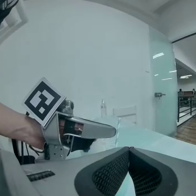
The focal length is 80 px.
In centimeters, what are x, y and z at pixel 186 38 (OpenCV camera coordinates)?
(176.4, -143.8, 98.5)

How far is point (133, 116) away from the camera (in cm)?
111.6

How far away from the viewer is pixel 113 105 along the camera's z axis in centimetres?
107.1

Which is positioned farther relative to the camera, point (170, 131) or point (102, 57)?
point (170, 131)

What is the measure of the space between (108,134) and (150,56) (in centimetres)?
157.3

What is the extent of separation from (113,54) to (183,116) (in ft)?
10.899

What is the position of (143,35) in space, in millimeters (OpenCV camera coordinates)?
(723, -1157, 1202)

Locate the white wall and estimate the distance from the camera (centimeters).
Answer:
[90,61], 102.6 centimeters

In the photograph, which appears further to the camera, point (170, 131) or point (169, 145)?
point (170, 131)

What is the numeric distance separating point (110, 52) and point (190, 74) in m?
3.645

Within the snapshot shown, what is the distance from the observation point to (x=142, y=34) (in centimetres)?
119.6

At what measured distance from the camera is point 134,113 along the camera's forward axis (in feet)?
3.675

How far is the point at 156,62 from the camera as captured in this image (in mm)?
1156

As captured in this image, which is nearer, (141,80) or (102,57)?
(102,57)

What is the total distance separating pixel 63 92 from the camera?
3.170 feet

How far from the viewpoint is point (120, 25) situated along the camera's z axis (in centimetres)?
111.0

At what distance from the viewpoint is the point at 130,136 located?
1.417 feet

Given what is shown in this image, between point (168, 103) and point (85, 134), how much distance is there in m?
1.671
